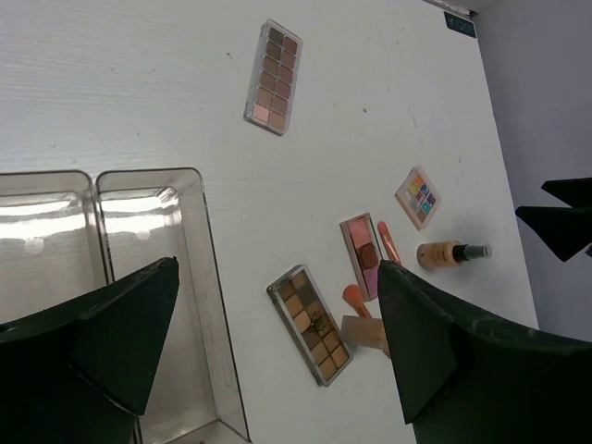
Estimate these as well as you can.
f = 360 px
- Taking the top-left corner as the origin, which would have the maximum y pixel coordinate, the tan-gold palette near column 311, row 323 or the pink palette near column 361, row 255?
1) the tan-gold palette 2) the pink palette
- 1)
- If something is placed just left of the brown palette near column 270, row 77 in the picture, is it on the side of the brown palette near column 270, row 77 that faces the pink palette near column 361, row 255?
1) no 2) yes
- 1)
- A point one quarter of the way from the brown palette near column 270, row 77 toward the pink palette near column 361, row 255 lies on which side of the brown palette near column 270, row 77, left or right?
1) right 2) left
- 1)
